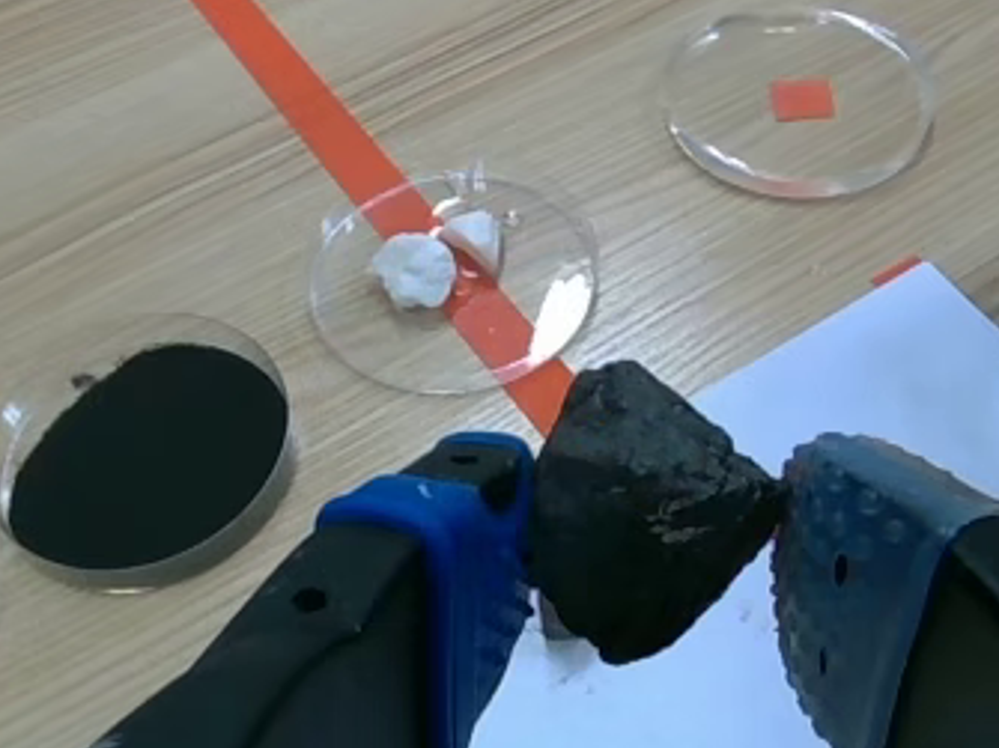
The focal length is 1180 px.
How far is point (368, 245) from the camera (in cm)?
38.2
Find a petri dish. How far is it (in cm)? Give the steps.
Position in the image: (803, 99)
Endpoints: (663, 104), (934, 104)
Size in the image = 934 - 663 = 271 px
Actual size ≈ 9.4 cm
Depth = focal length × actual size / size in the image = 1180 × 9.4 / 271 = 40.9 cm
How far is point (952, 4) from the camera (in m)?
0.44
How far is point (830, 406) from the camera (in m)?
0.34
